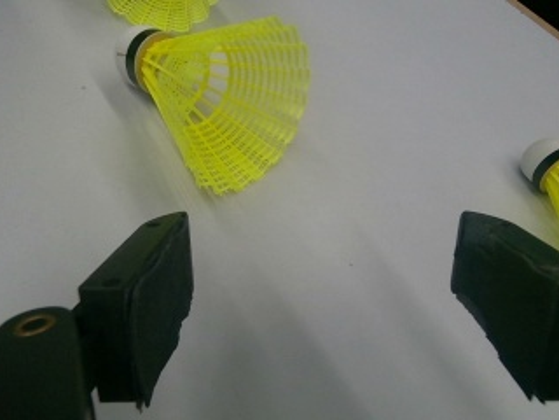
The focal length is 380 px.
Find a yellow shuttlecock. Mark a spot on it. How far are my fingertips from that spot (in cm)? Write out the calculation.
Where the fingertips would meet: at (319, 232), depth ≈ 11.2 cm
Yellow shuttlecock: at (224, 77), depth ≈ 17.5 cm
Forward = object depth - fingertip depth = 17.5 - 11.2 = 6.3 cm
Right of the fingertips ≈ -3.9 cm
Down from the fingertips ≈ -6.7 cm
Distance = √(forward² + right² + down²) = √(6.3² + (-3.9)² + (-6.7)²) = 10.0 cm
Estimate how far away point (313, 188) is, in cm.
16.9
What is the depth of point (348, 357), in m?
0.13
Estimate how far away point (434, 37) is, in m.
0.29
